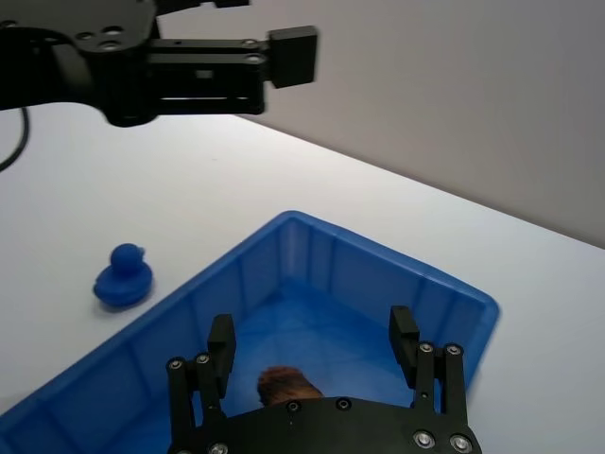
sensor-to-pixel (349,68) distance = 50.4 cm.
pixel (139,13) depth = 12.9 cm.
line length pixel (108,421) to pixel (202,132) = 46.7 cm.
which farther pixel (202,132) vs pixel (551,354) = Pixel (202,132).
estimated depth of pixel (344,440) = 10.1 cm.
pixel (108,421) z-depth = 22.5 cm.
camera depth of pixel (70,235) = 40.1 cm.
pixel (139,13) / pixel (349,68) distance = 41.8 cm.
